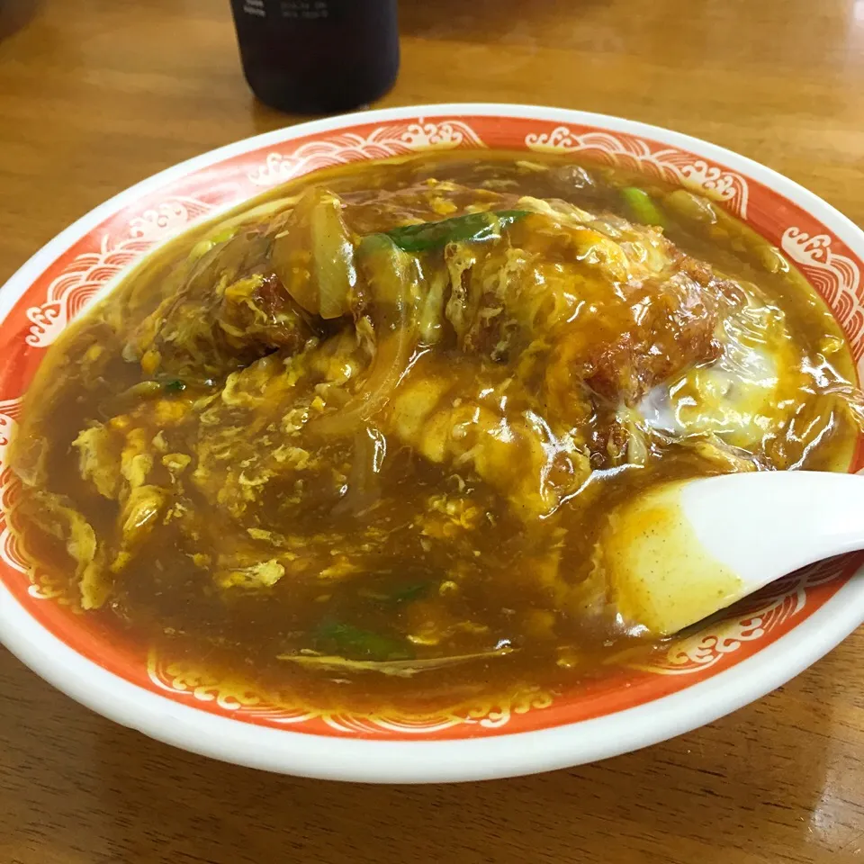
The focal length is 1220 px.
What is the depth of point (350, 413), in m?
0.371
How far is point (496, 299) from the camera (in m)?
0.361
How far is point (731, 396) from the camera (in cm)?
37.5
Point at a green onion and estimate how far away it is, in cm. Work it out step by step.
Location: (454, 229)
Edges: (393, 242), (526, 215)
Size in the image = sqrt((526 - 393)^2 + (242 - 215)^2) = 136 px
Physical size ≈ 4.2 cm
Distance from the camera = focal length * physical size / size in the image = 1220 * 4.2 / 136 = 37.7 cm
